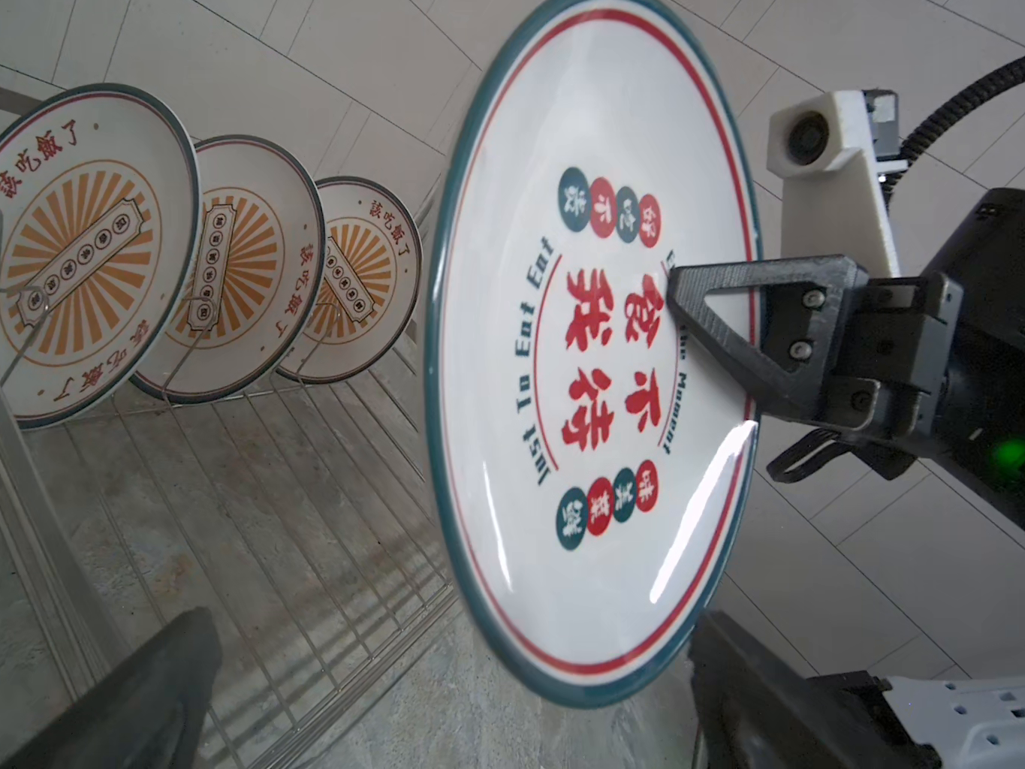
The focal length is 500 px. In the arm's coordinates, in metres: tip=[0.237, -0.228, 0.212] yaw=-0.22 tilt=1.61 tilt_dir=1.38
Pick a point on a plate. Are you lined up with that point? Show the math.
Plate: pixel (589, 423)
Spot straight below the gripper: below the picture
Gap right in the picture ≈ 0.040 m
Gap up in the picture ≈ 0.076 m
Picture right, in the arm's axes = (cos(yaw), sin(yaw)) = (cos(-0.22), sin(-0.22)) = (0.976, -0.218)
Picture up, in the arm's axes = (-sin(yaw), cos(yaw)) = (0.218, 0.976)
Move = gap right × picture right + gap up × picture up = 0.040 × (0.976, -0.218) + 0.076 × (0.218, 0.976) = (0.056, 0.065) m
Goal = tip + move = (0.237, -0.228) + (0.056, 0.065) = (0.293, -0.163) m
Distance to move = √(0.056² + 0.065²) = 0.086 m
Lined up (within 0.02 m)? 0.086 ≥ 0.02, so no
